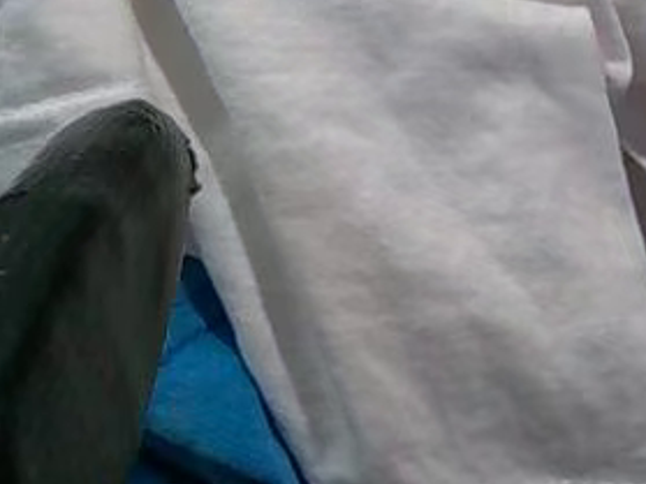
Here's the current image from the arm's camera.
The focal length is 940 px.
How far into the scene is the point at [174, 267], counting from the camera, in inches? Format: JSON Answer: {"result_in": 4.6}
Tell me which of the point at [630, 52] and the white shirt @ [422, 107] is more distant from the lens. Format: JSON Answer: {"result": "point at [630, 52]"}
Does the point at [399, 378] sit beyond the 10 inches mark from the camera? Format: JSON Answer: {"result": false}
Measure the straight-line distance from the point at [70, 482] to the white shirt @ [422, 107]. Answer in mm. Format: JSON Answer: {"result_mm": 73}
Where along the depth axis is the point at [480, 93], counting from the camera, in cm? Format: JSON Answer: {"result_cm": 12.9}
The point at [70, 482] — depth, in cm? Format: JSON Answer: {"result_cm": 7.3}
